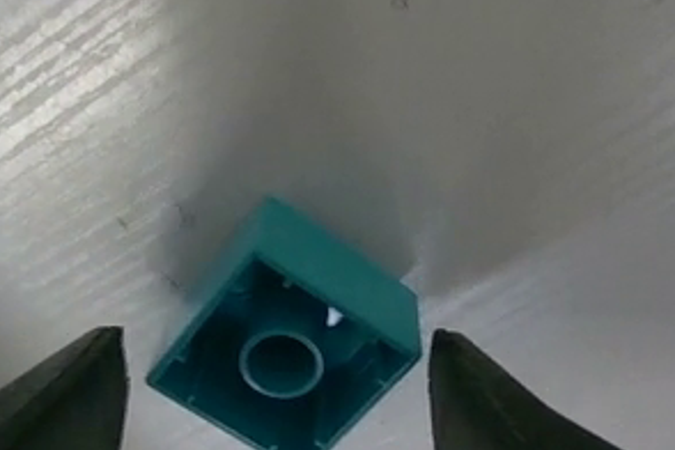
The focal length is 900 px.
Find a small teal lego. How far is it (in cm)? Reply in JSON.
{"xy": [301, 334], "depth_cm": 13.7}
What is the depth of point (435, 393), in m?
0.142
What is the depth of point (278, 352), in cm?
14.5
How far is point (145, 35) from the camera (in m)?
0.140
